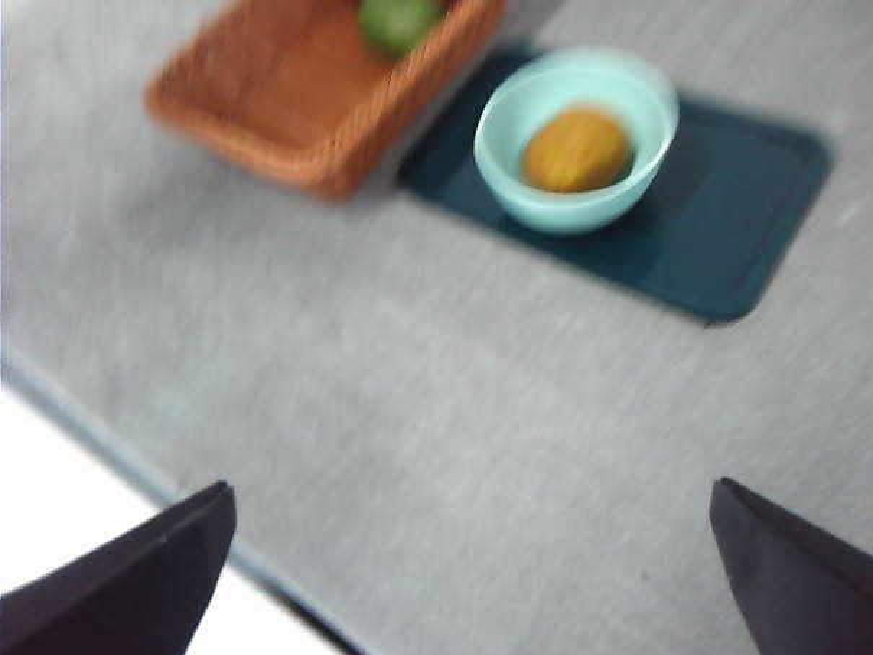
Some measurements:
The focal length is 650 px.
The gap between the jaw tips and the bowl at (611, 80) is about 37 cm.
For the fingertips to be even with the dark teal tray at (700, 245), the arm must advance 30 cm.
To line the gripper up with the dark teal tray, it needs to move 14 cm to the right.
